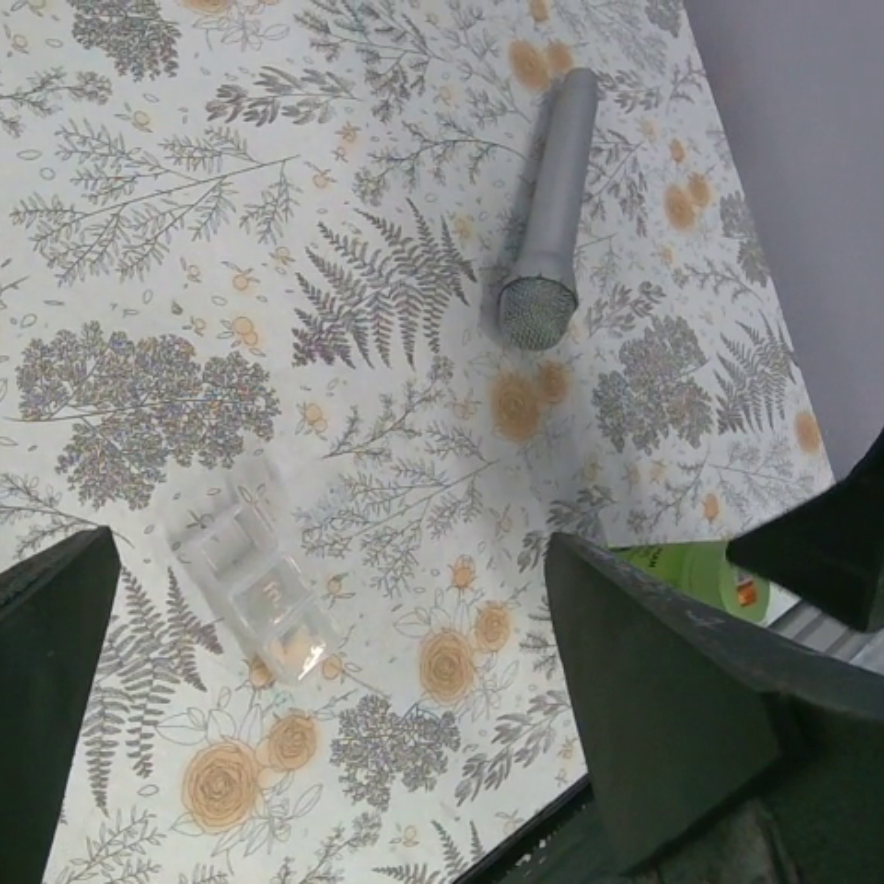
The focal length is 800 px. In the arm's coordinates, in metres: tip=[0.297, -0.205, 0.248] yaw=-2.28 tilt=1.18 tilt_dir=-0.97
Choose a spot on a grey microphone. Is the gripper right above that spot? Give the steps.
Grey microphone: pixel (538, 299)
Going straight down, the gripper lands at: (43, 596)
Offset right in the picture: about 0.270 m
Offset up in the picture: about 0.187 m
Picture right, in the arm's axes = (cos(yaw), sin(yaw)) = (cos(-2.28), sin(-2.28)) = (-0.651, -0.759)
Picture up, in the arm's axes = (-sin(yaw), cos(yaw)) = (0.759, -0.651)
Move = offset right * picture right + offset up * picture up = 0.270 * (-0.651, -0.759) + 0.187 * (0.759, -0.651) = (-0.034, -0.327) m
Goal = tip + move = (0.297, -0.205) + (-0.034, -0.327) = (0.263, -0.532) m
Distance to move = sqrt((-0.034)^2 + (-0.327)^2) = 0.329 m
Lined up (within 0.02 m)? 0.329 >= 0.02, so no
